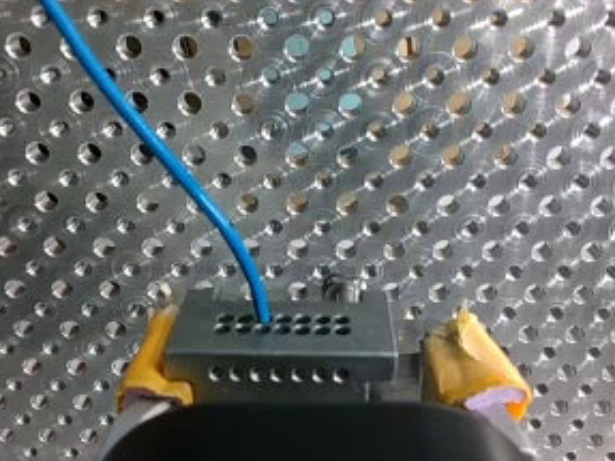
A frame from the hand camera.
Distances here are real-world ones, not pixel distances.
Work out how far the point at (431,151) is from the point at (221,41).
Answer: approximately 3.5 in
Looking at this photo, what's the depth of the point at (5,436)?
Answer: approximately 12.5 in
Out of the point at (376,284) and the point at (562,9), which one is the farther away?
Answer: the point at (376,284)
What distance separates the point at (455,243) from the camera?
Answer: approximately 10.6 in
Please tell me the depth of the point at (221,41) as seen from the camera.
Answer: approximately 9.3 in
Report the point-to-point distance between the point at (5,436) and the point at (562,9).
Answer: approximately 12.3 in
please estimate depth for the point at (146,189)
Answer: approximately 10.3 in
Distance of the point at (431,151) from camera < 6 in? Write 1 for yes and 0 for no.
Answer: 0
